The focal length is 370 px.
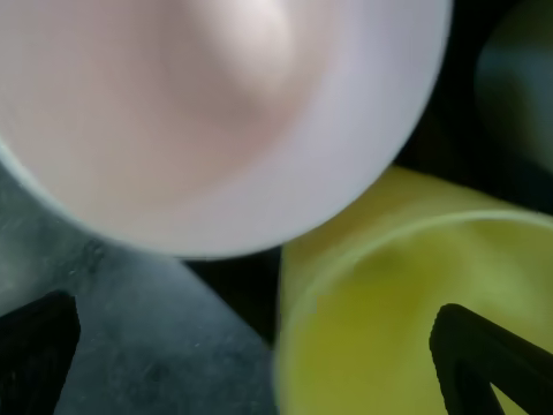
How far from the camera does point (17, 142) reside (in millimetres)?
57

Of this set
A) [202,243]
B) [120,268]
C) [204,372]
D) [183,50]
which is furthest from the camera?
[204,372]

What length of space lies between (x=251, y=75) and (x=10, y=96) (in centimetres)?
9.1

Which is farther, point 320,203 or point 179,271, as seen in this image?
point 179,271

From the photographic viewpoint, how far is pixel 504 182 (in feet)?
0.556

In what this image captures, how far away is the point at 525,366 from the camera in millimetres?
73

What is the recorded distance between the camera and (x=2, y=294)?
15.9 cm

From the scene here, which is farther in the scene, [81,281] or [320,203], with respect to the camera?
[81,281]

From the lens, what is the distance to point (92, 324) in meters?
0.170

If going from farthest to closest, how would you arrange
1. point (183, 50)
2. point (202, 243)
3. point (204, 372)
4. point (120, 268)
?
point (204, 372) → point (120, 268) → point (183, 50) → point (202, 243)

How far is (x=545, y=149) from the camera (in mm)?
125

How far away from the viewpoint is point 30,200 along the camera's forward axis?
14.6 centimetres

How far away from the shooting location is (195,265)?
6.53 inches

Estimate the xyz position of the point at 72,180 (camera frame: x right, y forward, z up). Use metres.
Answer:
(-0.036, 0.063, 0.005)

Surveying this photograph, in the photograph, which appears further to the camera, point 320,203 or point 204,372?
point 204,372

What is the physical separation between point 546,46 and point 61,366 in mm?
156

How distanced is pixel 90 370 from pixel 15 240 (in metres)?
0.076

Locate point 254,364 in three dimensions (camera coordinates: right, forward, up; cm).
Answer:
(-1.2, 18.8, -8.0)

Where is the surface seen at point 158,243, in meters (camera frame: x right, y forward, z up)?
(-0.021, 0.065, -0.007)

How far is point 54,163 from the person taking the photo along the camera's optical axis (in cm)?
6.2

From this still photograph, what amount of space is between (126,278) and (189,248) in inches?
4.45

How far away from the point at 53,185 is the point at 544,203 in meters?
0.192

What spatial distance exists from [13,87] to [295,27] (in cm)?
9.4
